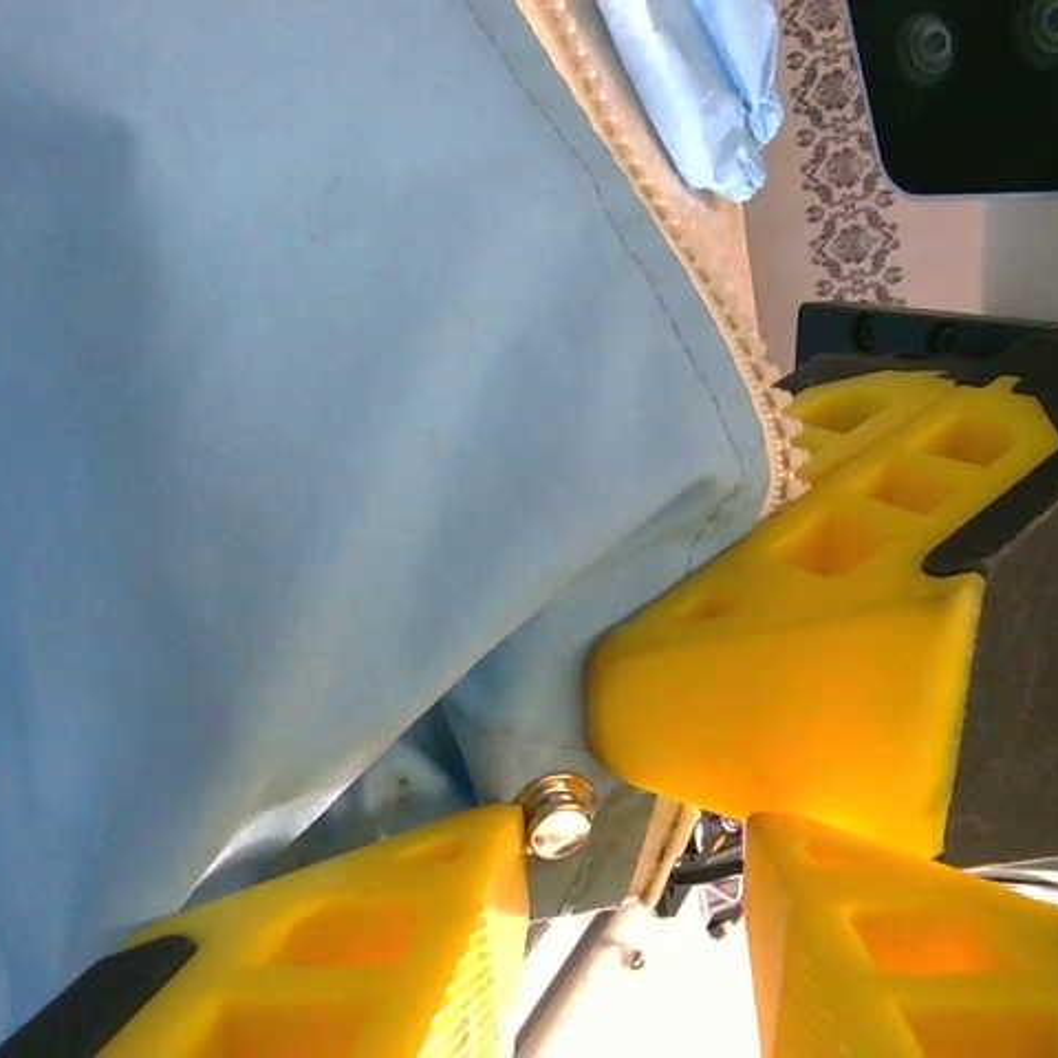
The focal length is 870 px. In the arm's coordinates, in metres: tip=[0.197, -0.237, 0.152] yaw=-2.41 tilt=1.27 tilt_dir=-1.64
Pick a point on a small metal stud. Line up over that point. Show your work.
Small metal stud: at (558, 812)
Spot straight below the gripper: (599, 851)
Error right in the image: about -0.007 m
Error up in the image: about 0.004 m
Image right, in the arm's axes = (cos(yaw), sin(yaw)) = (cos(-2.41), sin(-2.41)) = (-0.744, -0.668)
Image up, in the arm's axes = (-sin(yaw), cos(yaw)) = (0.668, -0.744)
Move = error right * image right + error up * image up = -0.007 * (-0.744, -0.668) + 0.004 * (0.668, -0.744) = (0.008, 0.002) m
Goal = tip + move = (0.197, -0.237) + (0.008, 0.002) = (0.205, -0.235) m
Distance to move = sqrt(0.008^2 + 0.002^2) = 0.008 m
Lined up already (within 0.02 m)? 0.008 < 0.02, so yes
